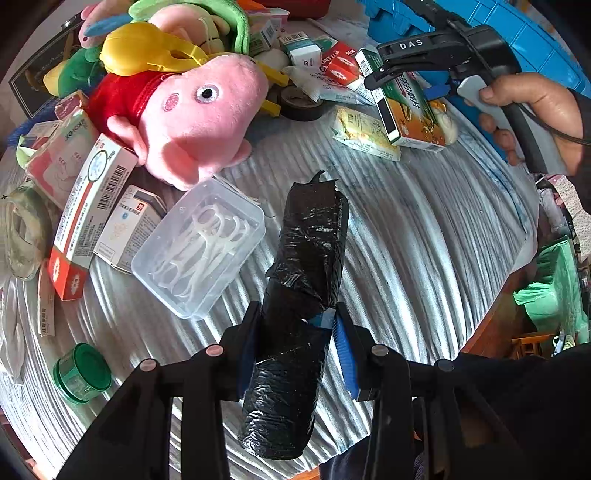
What depth would a depth sensor at the camera report for the black roll @ (x=299, y=295)?
10.9 centimetres
What distance is the spot at pixel (x=409, y=293) from the camera at?
16.8 centimetres
How much distance separates the camera from the spot at pixel (x=194, y=363)?
6.7 centimetres
